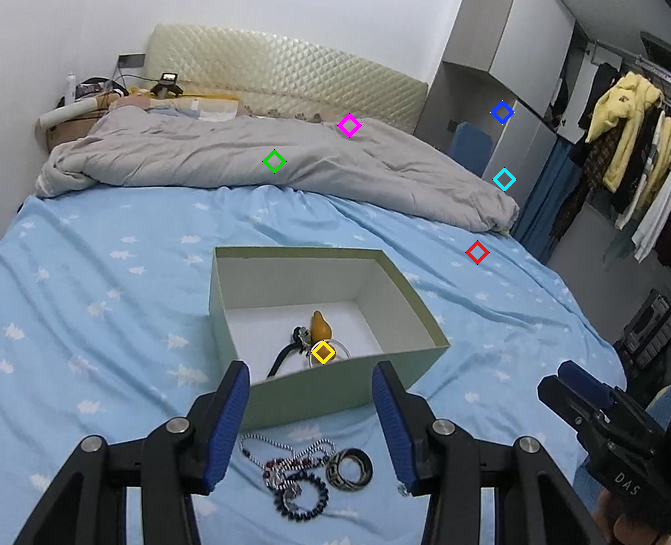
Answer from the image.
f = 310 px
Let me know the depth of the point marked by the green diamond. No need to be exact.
710 mm
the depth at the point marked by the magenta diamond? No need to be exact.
1308 mm
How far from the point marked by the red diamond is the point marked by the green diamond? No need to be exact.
630 mm
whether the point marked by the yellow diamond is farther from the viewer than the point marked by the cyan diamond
no
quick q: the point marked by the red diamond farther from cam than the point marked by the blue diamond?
no
